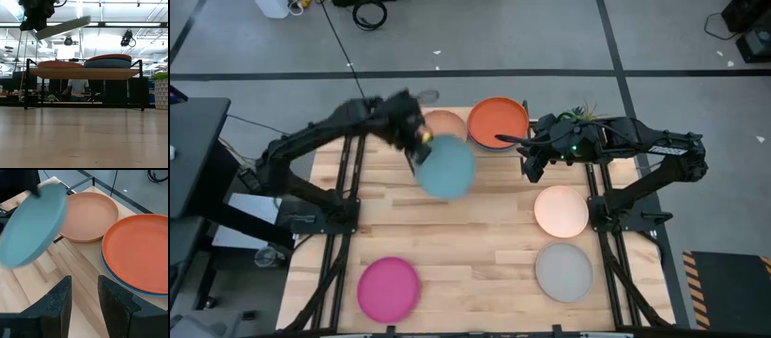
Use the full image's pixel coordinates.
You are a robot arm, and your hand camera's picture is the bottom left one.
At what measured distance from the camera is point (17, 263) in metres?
0.255

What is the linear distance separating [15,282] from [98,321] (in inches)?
11.81

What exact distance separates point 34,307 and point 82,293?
42.5 centimetres

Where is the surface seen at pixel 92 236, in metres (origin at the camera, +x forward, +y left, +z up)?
(0.406, -0.022, 0.046)

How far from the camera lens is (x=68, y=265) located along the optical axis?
529 mm

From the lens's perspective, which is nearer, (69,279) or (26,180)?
(69,279)

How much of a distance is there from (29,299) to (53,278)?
0.328ft

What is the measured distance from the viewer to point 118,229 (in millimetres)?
371

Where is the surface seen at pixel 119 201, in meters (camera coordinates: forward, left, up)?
(2.064, -0.472, 0.694)

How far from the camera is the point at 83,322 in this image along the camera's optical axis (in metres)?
0.428

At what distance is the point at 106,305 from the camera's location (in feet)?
0.300

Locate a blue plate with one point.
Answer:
[127,285]

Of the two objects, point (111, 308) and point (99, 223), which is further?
point (99, 223)

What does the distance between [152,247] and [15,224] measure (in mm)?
313

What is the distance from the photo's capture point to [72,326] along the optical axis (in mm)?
423

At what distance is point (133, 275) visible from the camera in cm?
30.6

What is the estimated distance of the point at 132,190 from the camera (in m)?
2.182

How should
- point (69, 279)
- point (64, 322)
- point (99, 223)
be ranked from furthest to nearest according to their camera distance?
point (99, 223), point (69, 279), point (64, 322)
